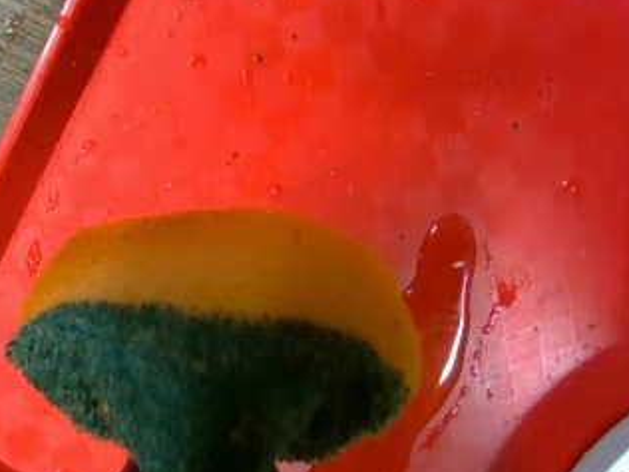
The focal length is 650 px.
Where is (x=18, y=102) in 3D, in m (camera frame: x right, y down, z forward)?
(-0.080, -0.037, 0.166)

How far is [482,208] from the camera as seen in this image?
0.225 m

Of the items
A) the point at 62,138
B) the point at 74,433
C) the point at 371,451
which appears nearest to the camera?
the point at 62,138

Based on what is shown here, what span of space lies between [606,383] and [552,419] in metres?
0.023

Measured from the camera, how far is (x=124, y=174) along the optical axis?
0.191 meters

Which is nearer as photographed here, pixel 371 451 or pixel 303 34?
pixel 303 34

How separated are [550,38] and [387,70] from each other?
54mm

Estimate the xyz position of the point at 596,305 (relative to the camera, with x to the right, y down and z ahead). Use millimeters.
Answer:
(97, 24, 245)

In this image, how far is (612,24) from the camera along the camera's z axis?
0.221 m

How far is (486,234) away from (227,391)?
0.174 meters

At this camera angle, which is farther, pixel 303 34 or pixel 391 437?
pixel 391 437

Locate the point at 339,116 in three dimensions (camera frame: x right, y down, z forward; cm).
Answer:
(0.7, -3.7, 20.5)

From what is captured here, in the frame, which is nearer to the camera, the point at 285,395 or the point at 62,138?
the point at 285,395

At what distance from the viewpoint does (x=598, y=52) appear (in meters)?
0.222

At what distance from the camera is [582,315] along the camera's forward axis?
245 millimetres

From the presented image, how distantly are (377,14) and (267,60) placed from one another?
0.036m

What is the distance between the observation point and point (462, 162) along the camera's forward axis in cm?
21.9

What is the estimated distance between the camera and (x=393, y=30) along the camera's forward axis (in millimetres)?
203

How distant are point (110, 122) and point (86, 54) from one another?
0.068ft

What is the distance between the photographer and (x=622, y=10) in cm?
22.1

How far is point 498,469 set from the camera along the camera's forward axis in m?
0.253

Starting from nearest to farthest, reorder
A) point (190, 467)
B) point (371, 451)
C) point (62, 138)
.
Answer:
1. point (190, 467)
2. point (62, 138)
3. point (371, 451)
